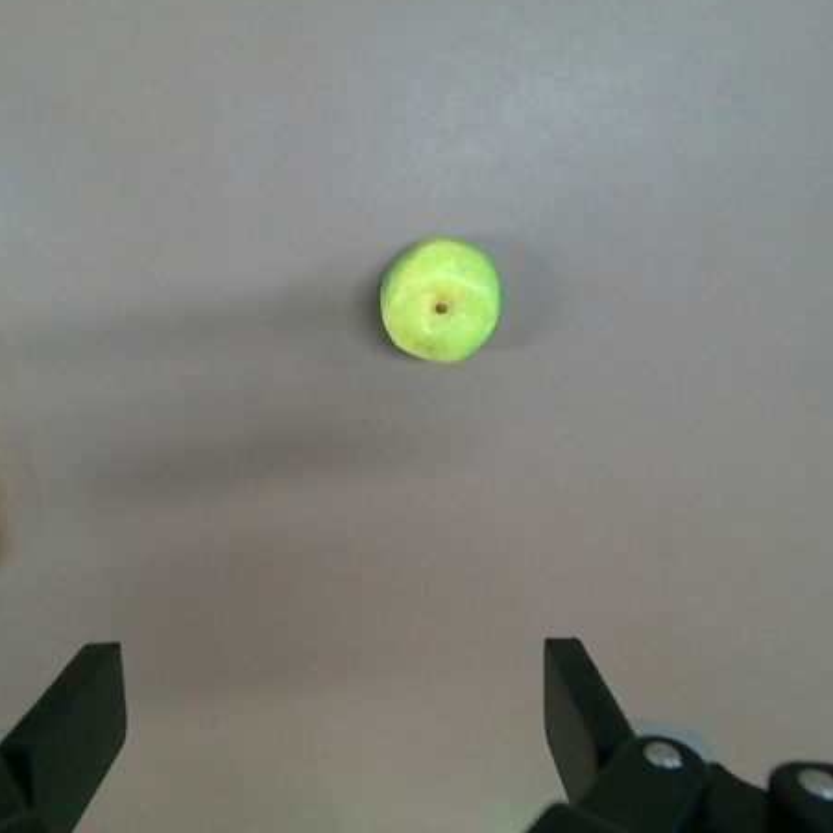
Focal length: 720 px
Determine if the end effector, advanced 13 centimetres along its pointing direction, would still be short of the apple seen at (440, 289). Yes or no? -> yes
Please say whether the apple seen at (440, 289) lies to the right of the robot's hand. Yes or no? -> yes
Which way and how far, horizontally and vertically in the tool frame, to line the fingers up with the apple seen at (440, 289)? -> 4.9 centimetres right, 9.0 centimetres up
